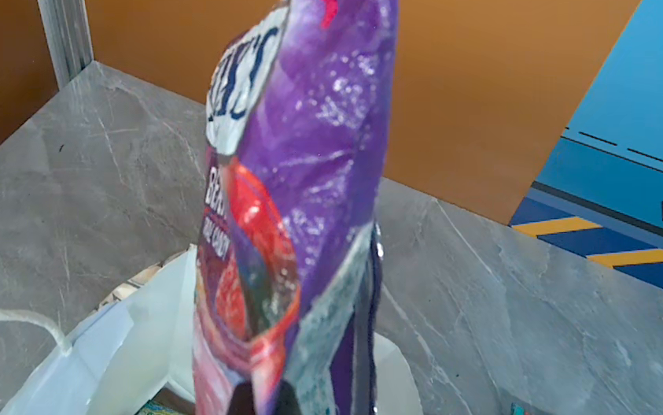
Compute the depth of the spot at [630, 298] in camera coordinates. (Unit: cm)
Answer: 65.2 centimetres.
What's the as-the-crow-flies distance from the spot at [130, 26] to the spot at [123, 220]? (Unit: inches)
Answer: 9.9 inches.
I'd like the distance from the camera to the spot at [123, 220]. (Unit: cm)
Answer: 58.7 centimetres.
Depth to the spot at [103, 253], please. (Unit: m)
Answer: 0.560 metres.
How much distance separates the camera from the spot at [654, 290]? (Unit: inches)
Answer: 26.2 inches.
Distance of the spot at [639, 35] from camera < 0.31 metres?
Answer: No.
